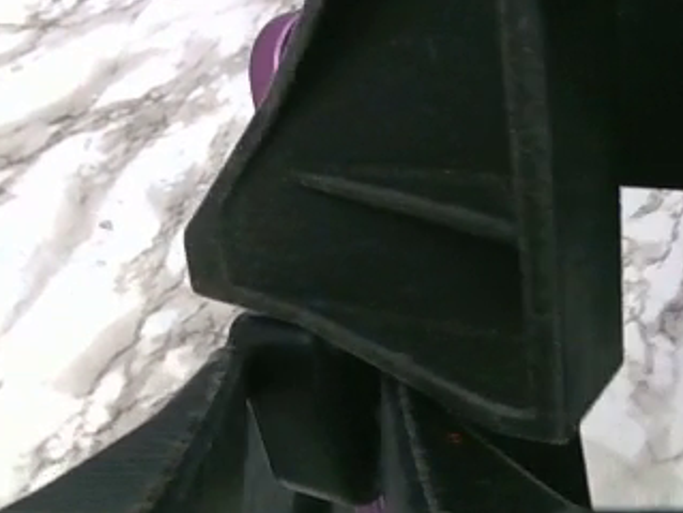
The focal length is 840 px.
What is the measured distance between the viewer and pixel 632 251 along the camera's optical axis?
1.459ft

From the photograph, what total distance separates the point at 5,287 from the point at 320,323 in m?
0.368

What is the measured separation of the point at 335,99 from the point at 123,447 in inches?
2.06

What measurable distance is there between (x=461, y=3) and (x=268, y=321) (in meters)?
0.067

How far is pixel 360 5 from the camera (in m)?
0.103

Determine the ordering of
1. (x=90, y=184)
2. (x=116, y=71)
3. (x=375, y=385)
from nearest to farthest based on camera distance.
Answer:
(x=375, y=385)
(x=90, y=184)
(x=116, y=71)

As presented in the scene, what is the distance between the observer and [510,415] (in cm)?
9.4

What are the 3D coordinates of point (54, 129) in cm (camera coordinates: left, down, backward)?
(17.5, -7.8, -51.4)

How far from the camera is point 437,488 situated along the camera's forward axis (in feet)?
0.278

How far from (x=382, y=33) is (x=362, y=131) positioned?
0.014m

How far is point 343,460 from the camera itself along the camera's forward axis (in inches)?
5.57

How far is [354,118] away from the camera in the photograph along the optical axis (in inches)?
4.42

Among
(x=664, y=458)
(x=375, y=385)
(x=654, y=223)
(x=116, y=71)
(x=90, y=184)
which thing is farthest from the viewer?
(x=116, y=71)

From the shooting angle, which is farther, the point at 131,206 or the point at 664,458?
the point at 131,206

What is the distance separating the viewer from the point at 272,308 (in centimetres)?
13.5

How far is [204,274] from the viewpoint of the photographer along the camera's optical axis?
145 millimetres

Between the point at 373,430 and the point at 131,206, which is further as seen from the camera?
the point at 131,206

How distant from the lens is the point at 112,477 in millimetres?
89

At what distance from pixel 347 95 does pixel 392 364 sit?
3.7 cm

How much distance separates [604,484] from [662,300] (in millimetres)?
106

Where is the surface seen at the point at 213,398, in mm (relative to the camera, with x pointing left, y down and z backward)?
(18, 20, -116)

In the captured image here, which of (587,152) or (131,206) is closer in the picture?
(587,152)

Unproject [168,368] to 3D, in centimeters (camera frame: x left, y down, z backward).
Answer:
(8.6, 5.6, -41.7)
